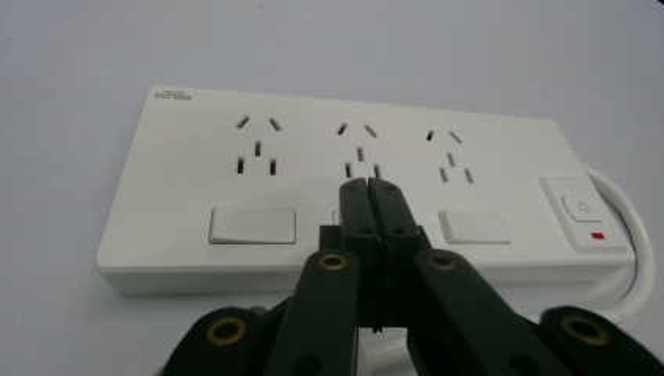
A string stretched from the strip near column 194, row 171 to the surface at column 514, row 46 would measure 28 cm.
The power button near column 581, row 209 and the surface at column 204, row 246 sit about 16 cm from each other.
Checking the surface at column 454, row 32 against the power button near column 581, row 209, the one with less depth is the power button near column 581, row 209.
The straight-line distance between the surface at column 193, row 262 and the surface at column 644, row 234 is 22 cm.
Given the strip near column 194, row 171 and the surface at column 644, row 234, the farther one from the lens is the surface at column 644, row 234.
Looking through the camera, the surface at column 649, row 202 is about 20 cm away.
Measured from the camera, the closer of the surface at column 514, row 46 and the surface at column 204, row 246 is the surface at column 204, row 246.
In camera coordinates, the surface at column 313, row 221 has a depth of 13 cm.
